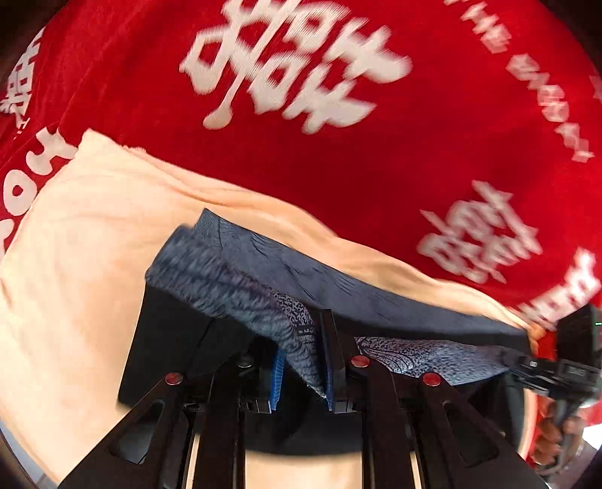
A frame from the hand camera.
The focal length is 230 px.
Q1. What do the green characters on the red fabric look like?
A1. The characters are white, not green.

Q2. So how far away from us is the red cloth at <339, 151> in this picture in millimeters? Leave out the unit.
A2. 208

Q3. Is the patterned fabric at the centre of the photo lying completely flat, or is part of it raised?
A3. Part of the patterned fabric is raised and bunched up.

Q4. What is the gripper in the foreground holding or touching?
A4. A dark blue patterned cloth.

